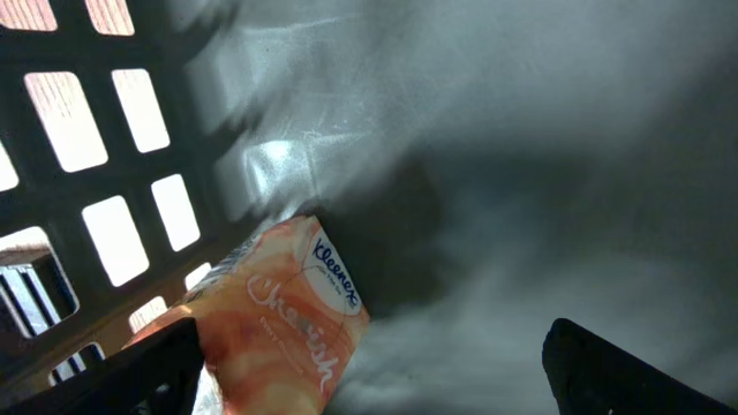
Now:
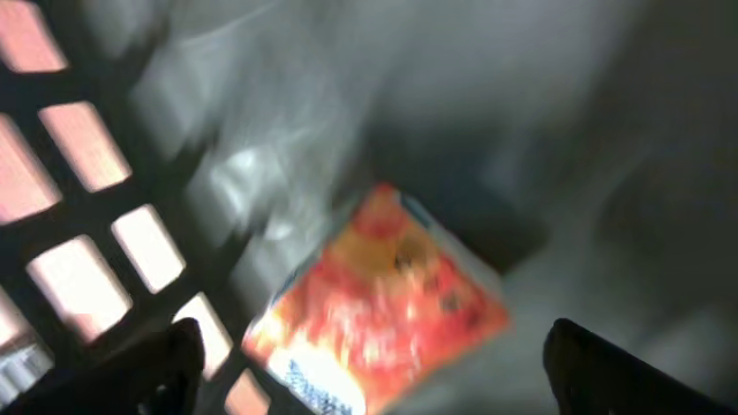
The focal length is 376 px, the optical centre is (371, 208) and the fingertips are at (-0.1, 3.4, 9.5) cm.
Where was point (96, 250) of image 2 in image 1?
[129, 211]
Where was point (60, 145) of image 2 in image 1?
[116, 107]
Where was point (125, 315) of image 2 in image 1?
[146, 270]
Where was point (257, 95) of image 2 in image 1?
[305, 94]
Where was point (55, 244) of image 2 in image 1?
[97, 201]
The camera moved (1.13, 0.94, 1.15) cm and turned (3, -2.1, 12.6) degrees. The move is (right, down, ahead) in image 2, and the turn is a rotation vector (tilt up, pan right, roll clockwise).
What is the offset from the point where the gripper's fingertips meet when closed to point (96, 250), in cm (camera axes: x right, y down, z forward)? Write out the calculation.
Same point in image 1: (129, 211)
Lens distortion: small
Without the rotation = (129, 211) rotated by (-3, 2.1, -12.6) degrees = (155, 281)
Shift in x = 155 - 96 = 59 px
Pixels from centre = 155 - 371 = -216 px
Depth = (focal length * move right - pixels from centre * move ahead) / shift = (376 * 1.13 - (-216) * 1.15) / 59 = (424.88 - (-248.4)) / 59 = 673.28 / 59 = 11.4 cm
Right of the camera ~ -8.5 cm
Down from the camera ~ 1.3 cm
Offset = (right, down, depth) - fingertips = (-8.5, 1.3, 11.4) - (-0.1, 3.4, 9.5) = (-8.4, -2.1, 1.9) cm
Between the fingers? no
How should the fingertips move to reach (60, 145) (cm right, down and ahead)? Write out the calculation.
Same point in image 1: (116, 107)
Lens distortion: small
Without the rotation = (116, 107) rotated by (-3, 2.1, -12.6) degrees = (125, 184)
Shift in x = 125 - 60 = 65 px
Pixels from centre = 125 - 371 = -246 px
Depth = (focal length * move right - pixels from centre * move ahead) / shift = (376 * 1.13 - (-246) * 1.15) / 65 = (424.88 - (-282.9)) / 65 = 707.78 / 65 = 10.9 cm
Right of the camera ~ -9.2 cm
Down from the camera ~ -1.8 cm
Offset = (right, down, depth) - fingertips = (-9.2, -1.8, 10.9) - (-0.1, 3.4, 9.5) = (-9.1, -5.2, 1.4) cm
Between the fingers? no
